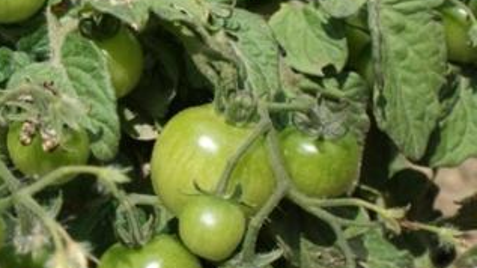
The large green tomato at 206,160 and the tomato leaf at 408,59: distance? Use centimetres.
approx 12.1 cm

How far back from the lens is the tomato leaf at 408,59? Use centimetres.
Close to 81.1 cm.

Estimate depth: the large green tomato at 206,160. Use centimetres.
It's about 75.3 cm away.

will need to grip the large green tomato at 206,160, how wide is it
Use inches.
About 2.0 in.

